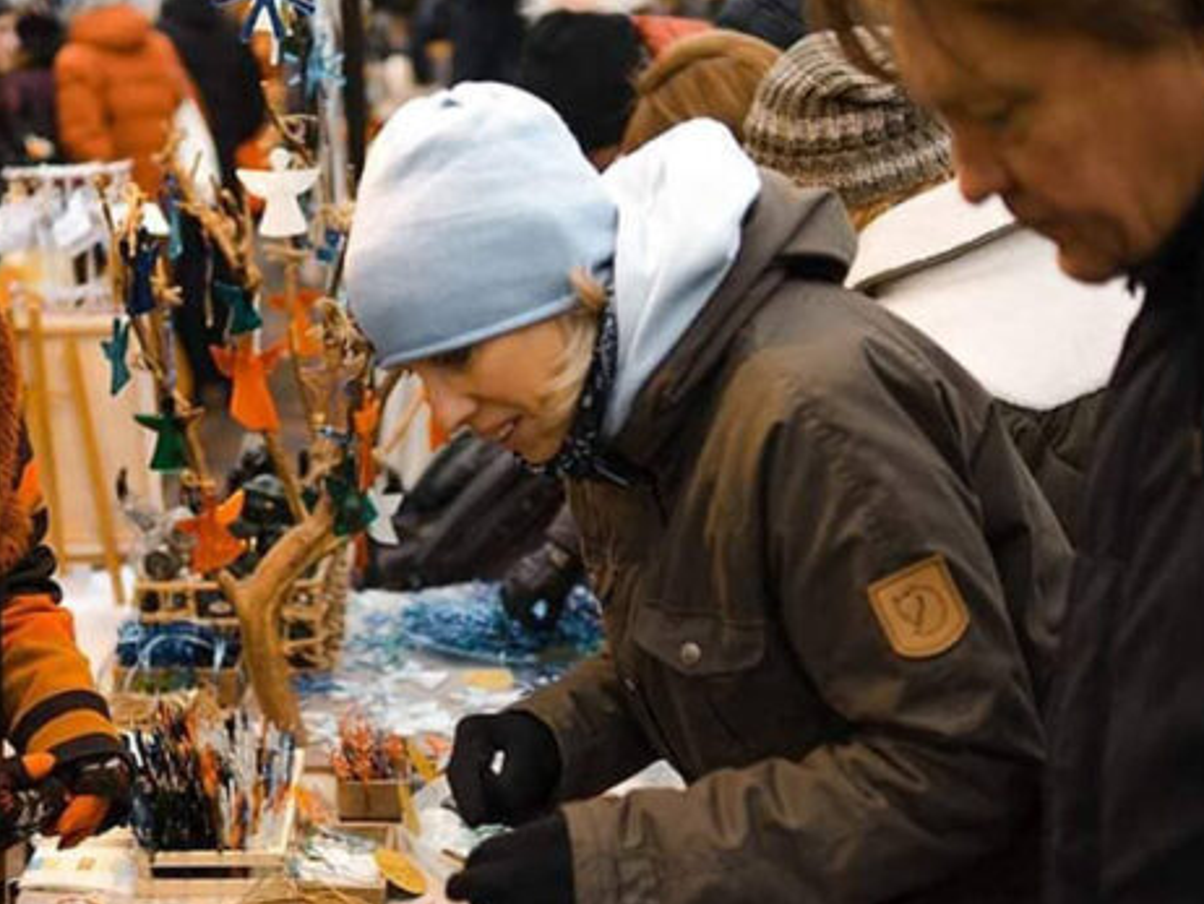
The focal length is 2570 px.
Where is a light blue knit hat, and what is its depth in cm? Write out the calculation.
Position in the image: (473, 222)
Endpoints: (371, 342), (561, 121)
Apparent span = √((561 - 371)² + (342 - 121)²) = 291 px
Actual span ≈ 26.1 cm
Depth = focal length · actual span / apparent span = 2570 · 26.1 / 291 = 230.5 cm
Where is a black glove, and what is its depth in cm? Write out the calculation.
Position in the image: (522, 879)
Endpoints: (449, 897), (572, 866)
Apparent span = √((572 - 449)² + (897 - 866)²) = 127 px
Actual span ≈ 10.7 cm
Depth = focal length · actual span / apparent span = 2570 · 10.7 / 127 = 216.5 cm
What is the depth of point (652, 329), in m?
2.241
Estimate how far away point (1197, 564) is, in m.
1.842
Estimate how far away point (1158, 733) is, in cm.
186.6
